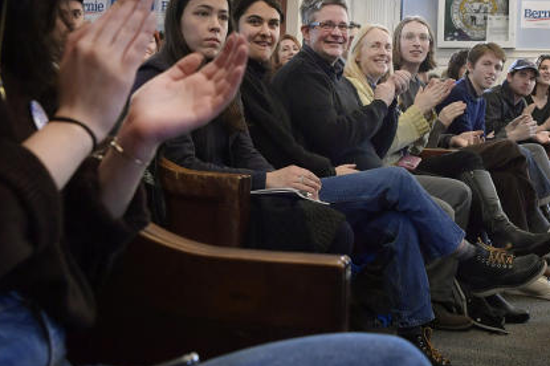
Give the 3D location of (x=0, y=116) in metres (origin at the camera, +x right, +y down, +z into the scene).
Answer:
(-0.25, -0.06, 0.73)

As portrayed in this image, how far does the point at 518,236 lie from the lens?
2.94 meters

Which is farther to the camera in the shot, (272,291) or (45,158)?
(272,291)

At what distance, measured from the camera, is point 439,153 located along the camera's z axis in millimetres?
3208

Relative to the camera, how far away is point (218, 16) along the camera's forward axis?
86.6 inches

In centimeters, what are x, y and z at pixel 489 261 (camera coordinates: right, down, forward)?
(71, 26, 258)

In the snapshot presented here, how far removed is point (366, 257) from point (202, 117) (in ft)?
4.61

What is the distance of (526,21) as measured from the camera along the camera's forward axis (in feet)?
21.2

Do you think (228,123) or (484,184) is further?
(484,184)

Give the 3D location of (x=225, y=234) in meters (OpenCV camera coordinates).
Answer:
(-0.10, 0.11, 1.73)

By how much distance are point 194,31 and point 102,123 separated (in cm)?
147

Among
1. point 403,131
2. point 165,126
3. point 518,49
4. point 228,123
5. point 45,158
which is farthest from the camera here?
point 518,49

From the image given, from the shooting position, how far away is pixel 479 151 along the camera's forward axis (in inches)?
129

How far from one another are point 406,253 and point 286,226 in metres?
0.45

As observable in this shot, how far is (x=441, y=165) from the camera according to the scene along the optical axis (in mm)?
3126

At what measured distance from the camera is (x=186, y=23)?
2219 millimetres

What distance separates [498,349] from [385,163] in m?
0.81

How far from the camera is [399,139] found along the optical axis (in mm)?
3002

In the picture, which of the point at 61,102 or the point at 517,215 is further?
the point at 517,215

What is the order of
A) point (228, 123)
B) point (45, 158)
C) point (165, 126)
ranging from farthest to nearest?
point (228, 123) → point (165, 126) → point (45, 158)

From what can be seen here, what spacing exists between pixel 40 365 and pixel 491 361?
1.86 meters

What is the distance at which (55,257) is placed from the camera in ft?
2.51

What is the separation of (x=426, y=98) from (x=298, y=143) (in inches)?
28.0
